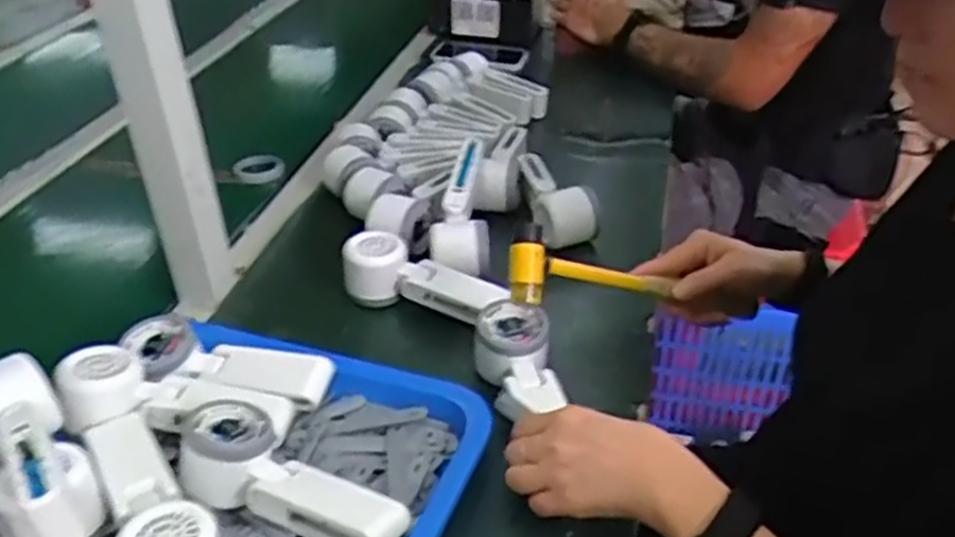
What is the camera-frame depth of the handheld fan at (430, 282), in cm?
75.8
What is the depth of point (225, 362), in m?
0.631
